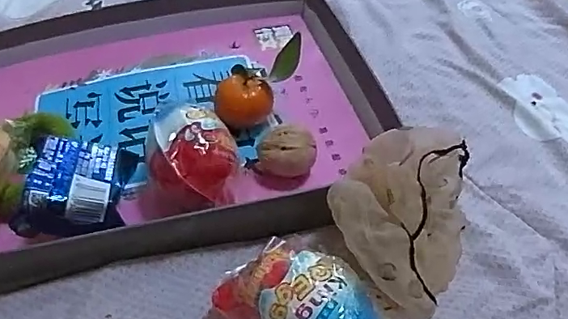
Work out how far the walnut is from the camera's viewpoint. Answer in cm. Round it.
28 centimeters, roughly.
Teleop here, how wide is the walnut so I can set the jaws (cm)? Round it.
Looks like 3 centimeters.
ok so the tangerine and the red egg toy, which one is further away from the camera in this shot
The tangerine is deeper.
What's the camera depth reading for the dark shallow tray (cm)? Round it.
The camera is 25 centimeters from the dark shallow tray.
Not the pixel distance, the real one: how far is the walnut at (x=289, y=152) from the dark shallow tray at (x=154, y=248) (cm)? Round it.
Straight line: 9 centimeters.
